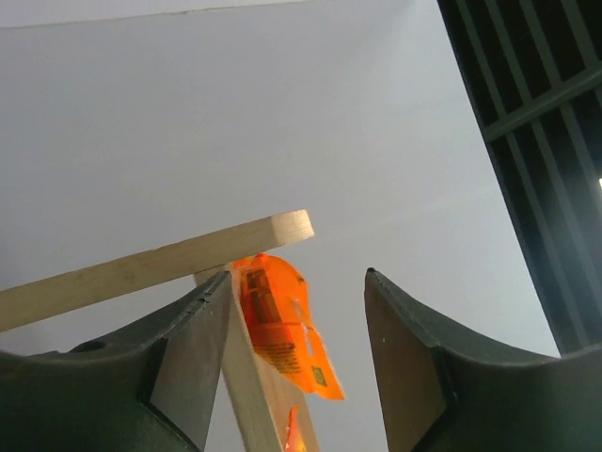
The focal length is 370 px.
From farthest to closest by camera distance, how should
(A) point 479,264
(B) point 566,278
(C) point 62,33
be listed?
(B) point 566,278 > (A) point 479,264 > (C) point 62,33

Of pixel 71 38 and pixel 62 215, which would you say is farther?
pixel 71 38

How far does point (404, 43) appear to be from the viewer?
0.654 metres

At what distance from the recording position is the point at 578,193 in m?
1.690

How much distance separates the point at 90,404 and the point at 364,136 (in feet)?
1.936

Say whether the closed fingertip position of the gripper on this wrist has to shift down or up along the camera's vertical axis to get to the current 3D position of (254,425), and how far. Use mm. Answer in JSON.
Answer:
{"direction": "down", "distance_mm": 62}

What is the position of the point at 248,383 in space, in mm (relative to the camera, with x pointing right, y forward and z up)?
(-22, 155, -65)

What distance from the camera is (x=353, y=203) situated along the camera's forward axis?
22.77 inches

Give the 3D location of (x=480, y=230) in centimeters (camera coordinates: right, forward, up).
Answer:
(31.2, 64.1, 0.0)

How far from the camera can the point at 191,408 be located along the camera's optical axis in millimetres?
94

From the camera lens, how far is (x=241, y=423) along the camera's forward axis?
15.3 centimetres

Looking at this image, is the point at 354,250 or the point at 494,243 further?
the point at 494,243

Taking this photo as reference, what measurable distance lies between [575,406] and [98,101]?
569 mm

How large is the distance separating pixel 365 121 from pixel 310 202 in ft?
0.562

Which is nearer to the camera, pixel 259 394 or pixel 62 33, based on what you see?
pixel 259 394

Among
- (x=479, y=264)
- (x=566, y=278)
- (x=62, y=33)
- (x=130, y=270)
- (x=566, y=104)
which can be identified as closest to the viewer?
(x=130, y=270)

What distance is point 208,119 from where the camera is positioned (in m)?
0.528

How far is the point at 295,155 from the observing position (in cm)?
56.0

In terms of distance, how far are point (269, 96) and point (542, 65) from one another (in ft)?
5.691

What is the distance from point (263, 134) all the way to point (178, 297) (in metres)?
0.263

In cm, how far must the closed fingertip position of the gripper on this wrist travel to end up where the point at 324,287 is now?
40.7

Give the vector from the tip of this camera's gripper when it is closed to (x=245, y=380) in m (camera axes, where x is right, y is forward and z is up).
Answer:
(-0.022, 0.005, -0.044)

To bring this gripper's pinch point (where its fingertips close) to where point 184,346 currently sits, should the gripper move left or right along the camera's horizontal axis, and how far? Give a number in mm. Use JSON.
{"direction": "left", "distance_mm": 27}

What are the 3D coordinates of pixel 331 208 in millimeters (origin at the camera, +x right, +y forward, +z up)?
(46, 567, 33)

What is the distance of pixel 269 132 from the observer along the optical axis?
0.553 meters

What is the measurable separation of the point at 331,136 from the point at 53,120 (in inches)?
15.06

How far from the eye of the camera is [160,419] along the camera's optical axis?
7.4 centimetres
